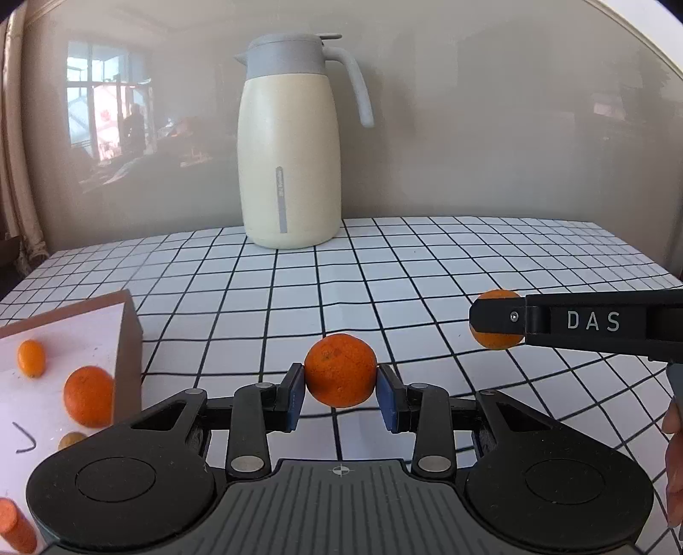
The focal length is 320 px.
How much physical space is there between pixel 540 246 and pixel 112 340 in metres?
0.534

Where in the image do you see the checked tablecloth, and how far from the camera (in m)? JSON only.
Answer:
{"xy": [427, 265], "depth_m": 0.350}

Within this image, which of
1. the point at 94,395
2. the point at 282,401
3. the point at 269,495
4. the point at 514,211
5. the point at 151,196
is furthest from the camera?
the point at 514,211

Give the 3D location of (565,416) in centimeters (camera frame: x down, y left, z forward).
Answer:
(8.1, -15.0, 16.4)

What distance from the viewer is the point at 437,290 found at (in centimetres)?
30.1

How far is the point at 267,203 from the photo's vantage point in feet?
1.152

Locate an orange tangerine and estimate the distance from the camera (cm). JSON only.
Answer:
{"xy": [340, 369], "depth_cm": 13.7}

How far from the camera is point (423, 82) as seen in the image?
409mm

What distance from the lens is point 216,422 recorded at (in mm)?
88

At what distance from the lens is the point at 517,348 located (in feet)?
0.741

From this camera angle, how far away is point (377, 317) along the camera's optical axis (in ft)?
0.873

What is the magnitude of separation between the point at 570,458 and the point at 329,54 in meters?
0.411

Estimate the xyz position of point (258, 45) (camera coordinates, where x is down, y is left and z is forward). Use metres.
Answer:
(-0.284, 0.095, 0.273)

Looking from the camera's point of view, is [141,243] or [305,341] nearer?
[305,341]

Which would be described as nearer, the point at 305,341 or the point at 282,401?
the point at 282,401

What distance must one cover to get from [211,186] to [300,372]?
0.432 meters

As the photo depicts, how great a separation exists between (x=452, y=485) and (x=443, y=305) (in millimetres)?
238

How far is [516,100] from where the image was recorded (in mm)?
425

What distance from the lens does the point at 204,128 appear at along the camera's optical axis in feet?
1.357
